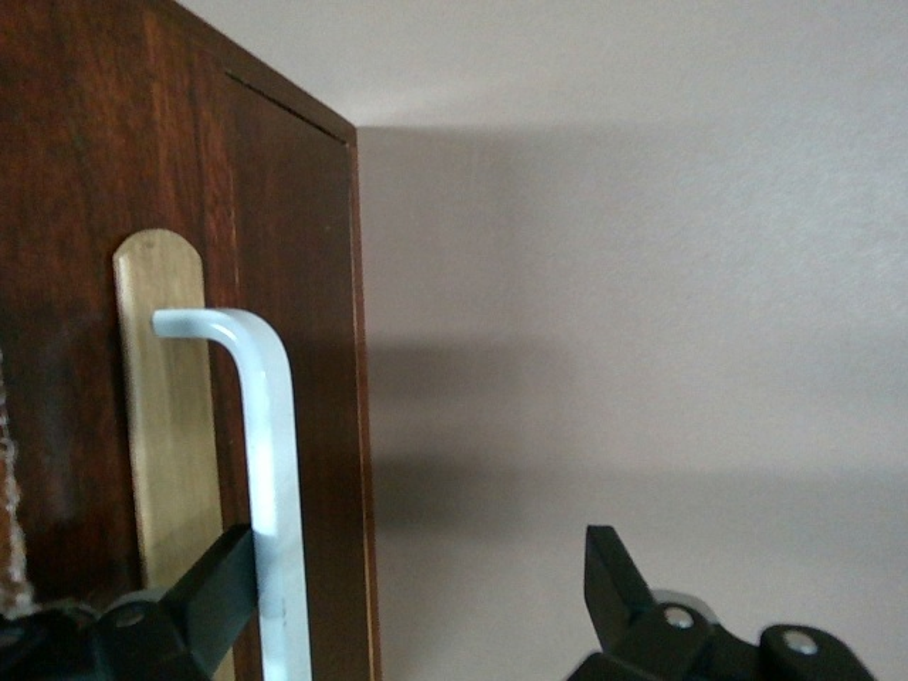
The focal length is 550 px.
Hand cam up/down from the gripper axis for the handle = up
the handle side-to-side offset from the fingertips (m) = left: 0.043
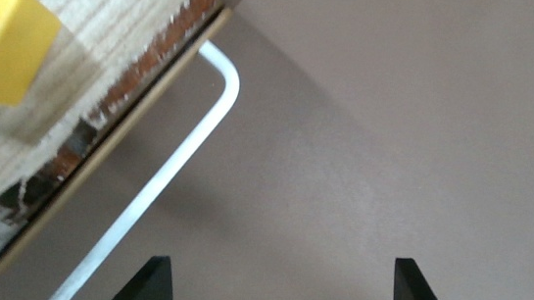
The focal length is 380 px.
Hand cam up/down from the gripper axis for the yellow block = up
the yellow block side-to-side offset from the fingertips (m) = left: 0.108
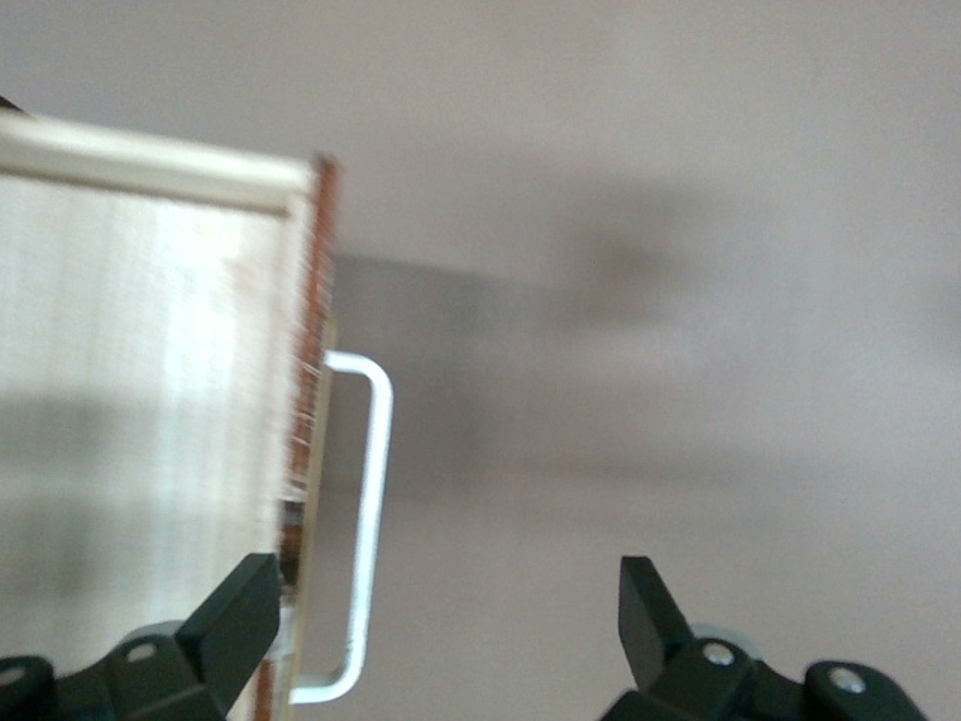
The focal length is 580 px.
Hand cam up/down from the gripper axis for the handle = down
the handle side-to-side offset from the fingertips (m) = left: 0.069
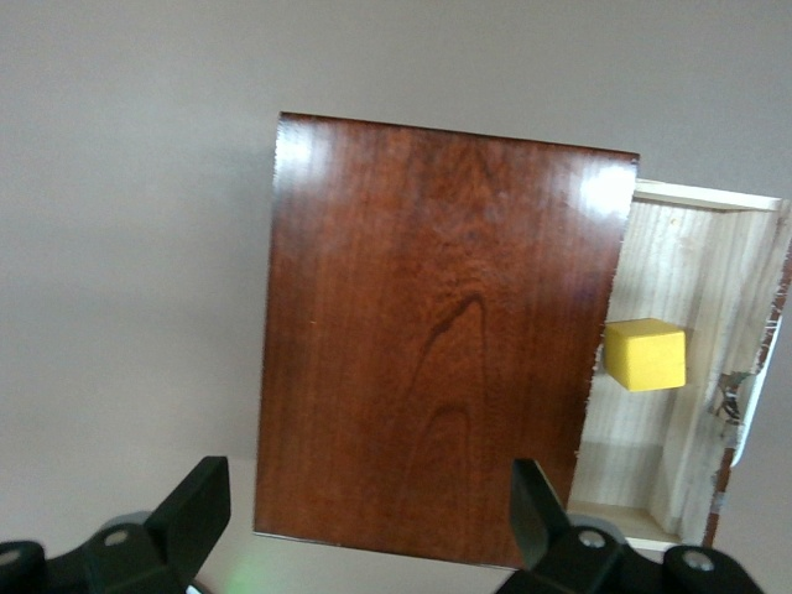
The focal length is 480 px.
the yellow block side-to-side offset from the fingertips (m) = right: 0.216
